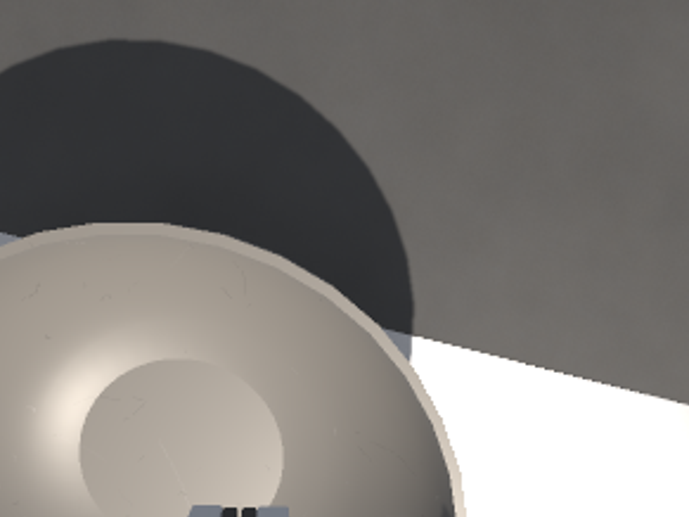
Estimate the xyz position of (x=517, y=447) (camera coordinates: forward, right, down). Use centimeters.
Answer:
(28.0, 6.0, 6.6)

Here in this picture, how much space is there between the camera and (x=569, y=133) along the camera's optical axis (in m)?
0.264

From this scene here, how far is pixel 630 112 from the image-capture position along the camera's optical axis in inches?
10.39

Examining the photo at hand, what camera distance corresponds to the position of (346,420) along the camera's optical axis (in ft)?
0.856

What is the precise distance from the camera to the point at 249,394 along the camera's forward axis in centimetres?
27.0

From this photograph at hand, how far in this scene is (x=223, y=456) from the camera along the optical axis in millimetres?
273

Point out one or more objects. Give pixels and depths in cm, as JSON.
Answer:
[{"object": "bowl", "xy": [88, 470], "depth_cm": 27.2}]

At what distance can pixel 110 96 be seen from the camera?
0.258 m

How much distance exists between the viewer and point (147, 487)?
274 mm

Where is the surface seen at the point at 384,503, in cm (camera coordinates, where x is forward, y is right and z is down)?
(25.5, 1.3, 7.8)

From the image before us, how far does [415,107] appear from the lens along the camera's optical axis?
26.2cm
